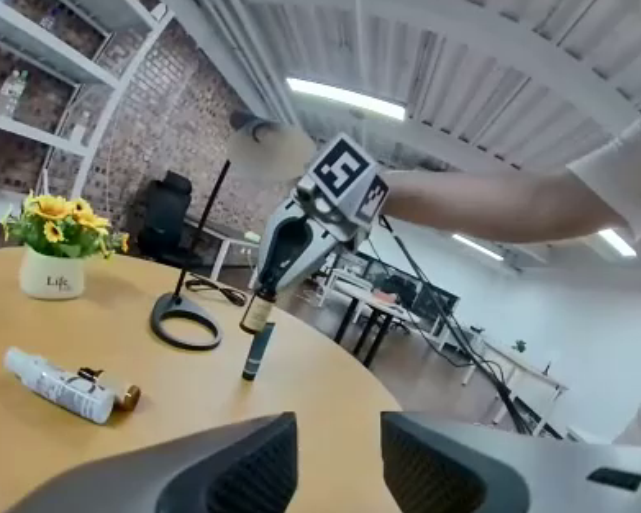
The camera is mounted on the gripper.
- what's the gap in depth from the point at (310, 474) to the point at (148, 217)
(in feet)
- approximately 5.9 ft
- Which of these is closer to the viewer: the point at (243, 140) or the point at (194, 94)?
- the point at (243, 140)
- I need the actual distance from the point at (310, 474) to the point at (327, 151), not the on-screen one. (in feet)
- approximately 1.3 ft
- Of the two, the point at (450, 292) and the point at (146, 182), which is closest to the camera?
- the point at (146, 182)
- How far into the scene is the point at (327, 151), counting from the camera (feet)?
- approximately 0.9 ft
